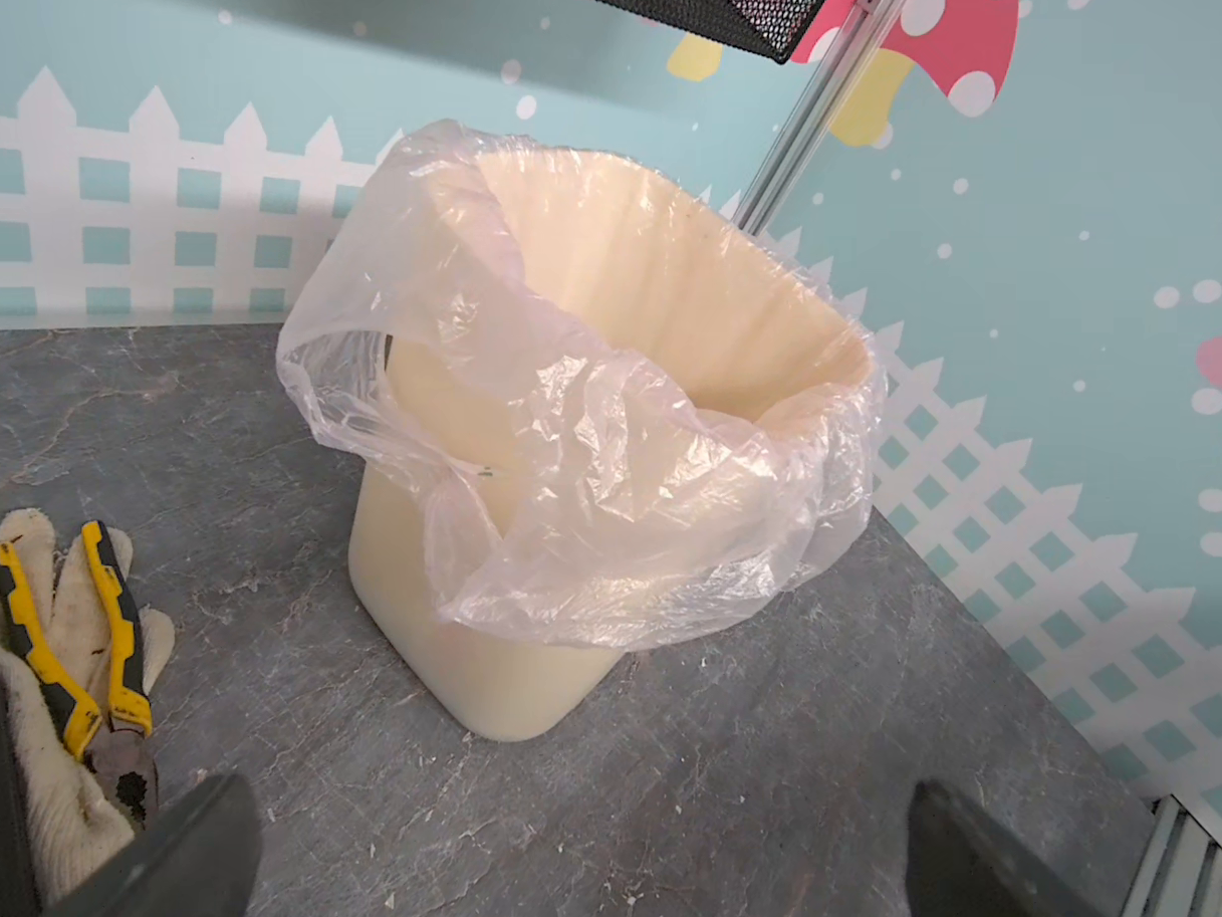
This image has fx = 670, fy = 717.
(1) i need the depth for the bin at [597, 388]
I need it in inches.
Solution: That's 8 inches.
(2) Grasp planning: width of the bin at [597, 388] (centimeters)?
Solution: It's about 28 centimeters across.
